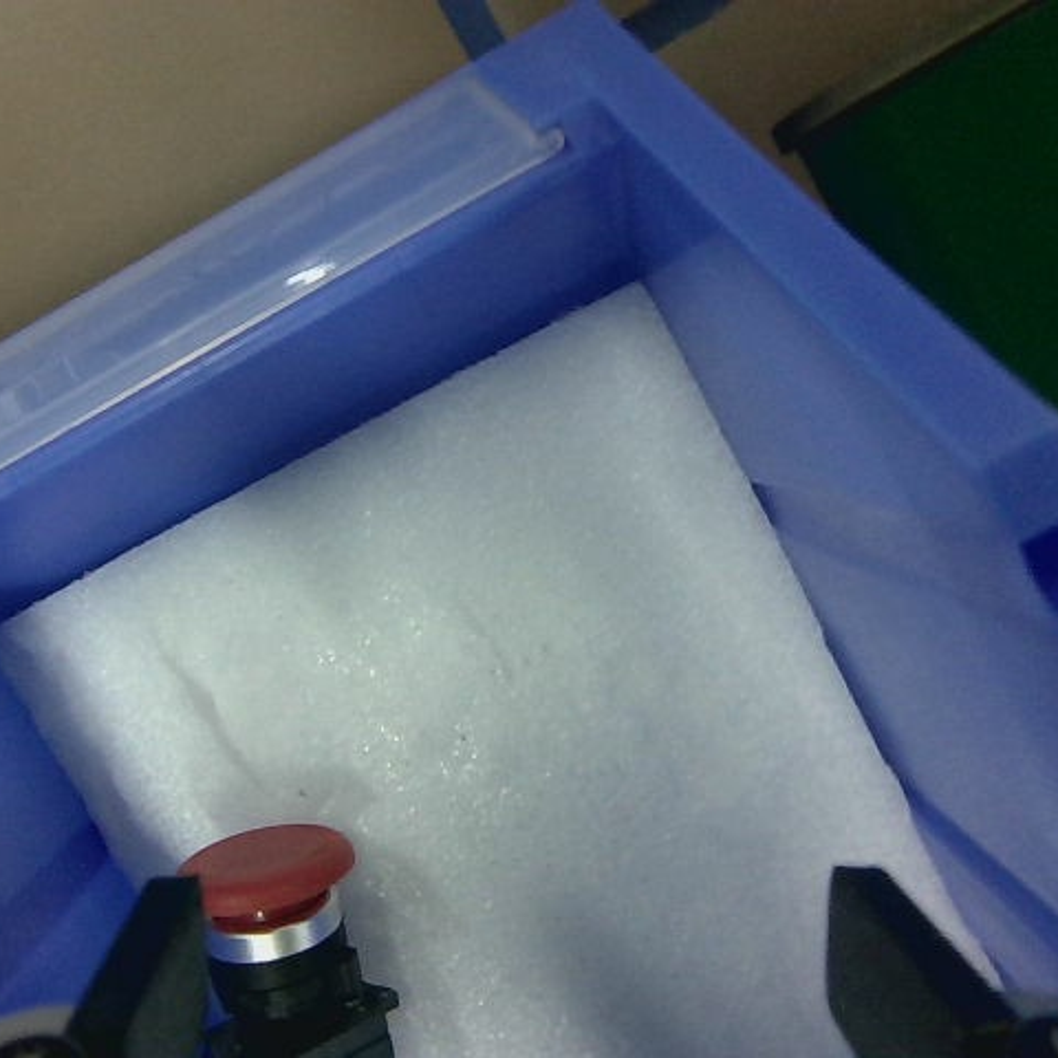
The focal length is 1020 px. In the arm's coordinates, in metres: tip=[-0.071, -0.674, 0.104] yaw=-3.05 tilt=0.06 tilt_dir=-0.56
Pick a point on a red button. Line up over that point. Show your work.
Red button: pixel (270, 876)
Where the gripper would land: (502, 766)
Error right in the image ≈ -0.046 m
Error up in the image ≈ -0.013 m
Image right, in the arm's axes = (cos(yaw), sin(yaw)) = (cos(-3.05), sin(-3.05)) = (-0.996, -0.091)
Image up, in the arm's axes = (-sin(yaw), cos(yaw)) = (0.091, -0.996)
Move = error right × image right + error up × image up = -0.046 × (-0.996, -0.091) + (-0.013) × (0.091, -0.996) = (0.045, 0.017) m
Goal = tip + move = (-0.071, -0.674) + (0.045, 0.017) = (-0.026, -0.657) m
Distance to move = √(0.045² + 0.017²) = 0.048 m
Lined up before the move (within 0.02 m)? 0.048 ≥ 0.02, so no
